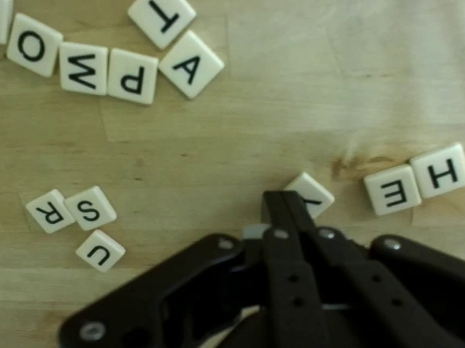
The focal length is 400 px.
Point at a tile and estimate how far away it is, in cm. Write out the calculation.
Location: (35, 38)
Edge pixels: (10, 34), (56, 56)
Size in the image = √((56 − 10)² + (56 − 34)²) = 51 px
Real size ≈ 1.9 cm
Distance = focal length × real size / size in the image = 400 × 1.9 / 51 = 14.9 cm
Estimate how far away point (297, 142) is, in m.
0.163
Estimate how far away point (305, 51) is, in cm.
14.6
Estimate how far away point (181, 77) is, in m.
0.152
